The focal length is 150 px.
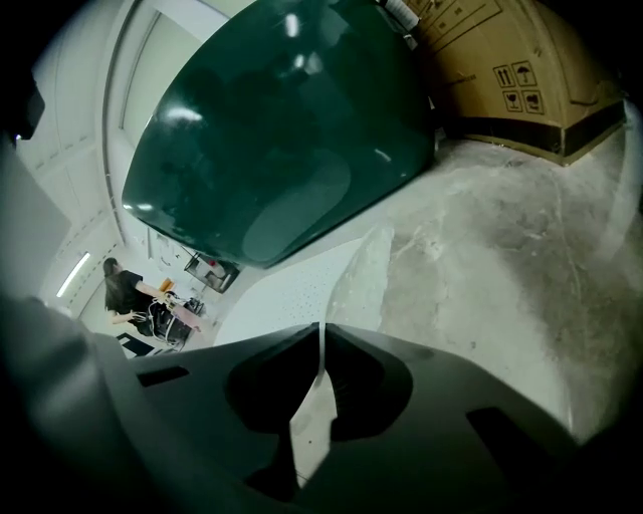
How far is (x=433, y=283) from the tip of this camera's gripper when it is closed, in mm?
172

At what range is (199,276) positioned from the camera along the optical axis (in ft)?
2.79

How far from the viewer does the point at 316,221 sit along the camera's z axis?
464mm

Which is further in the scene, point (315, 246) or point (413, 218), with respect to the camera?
point (315, 246)

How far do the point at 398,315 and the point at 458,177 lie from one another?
0.34 m

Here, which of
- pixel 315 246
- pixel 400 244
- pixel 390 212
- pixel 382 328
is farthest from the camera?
pixel 315 246

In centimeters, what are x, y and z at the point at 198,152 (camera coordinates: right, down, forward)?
(-31.6, -24.9, 28.5)

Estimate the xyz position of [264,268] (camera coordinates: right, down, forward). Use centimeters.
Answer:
(-26.0, 8.4, 66.0)

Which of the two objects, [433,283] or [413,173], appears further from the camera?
[413,173]

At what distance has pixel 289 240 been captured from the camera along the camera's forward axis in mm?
516

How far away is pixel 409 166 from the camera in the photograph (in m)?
0.34

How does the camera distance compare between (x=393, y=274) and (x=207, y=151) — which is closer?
(x=393, y=274)

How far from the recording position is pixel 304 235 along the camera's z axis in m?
0.50

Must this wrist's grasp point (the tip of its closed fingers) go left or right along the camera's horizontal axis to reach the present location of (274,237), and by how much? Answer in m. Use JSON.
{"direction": "left", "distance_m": 0.156}

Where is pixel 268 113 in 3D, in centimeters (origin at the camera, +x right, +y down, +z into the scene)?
(-11.8, -29.7, 25.8)

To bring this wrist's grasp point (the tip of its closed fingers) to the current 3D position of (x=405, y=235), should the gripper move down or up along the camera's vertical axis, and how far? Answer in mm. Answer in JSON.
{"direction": "up", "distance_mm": 79}

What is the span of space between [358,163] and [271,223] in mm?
307

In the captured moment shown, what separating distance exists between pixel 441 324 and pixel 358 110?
413mm

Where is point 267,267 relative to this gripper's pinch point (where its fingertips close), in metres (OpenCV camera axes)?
(-0.231, 0.023, 0.531)

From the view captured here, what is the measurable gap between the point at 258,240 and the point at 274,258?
0.10m

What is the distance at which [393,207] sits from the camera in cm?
35.3

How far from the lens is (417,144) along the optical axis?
30.8 cm

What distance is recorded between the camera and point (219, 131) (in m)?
0.26

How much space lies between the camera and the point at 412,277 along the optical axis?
0.627 feet

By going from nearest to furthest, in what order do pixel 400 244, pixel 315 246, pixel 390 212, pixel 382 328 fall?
1. pixel 382 328
2. pixel 400 244
3. pixel 390 212
4. pixel 315 246

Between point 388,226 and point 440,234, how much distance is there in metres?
0.10

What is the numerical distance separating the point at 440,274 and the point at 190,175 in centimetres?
59.7
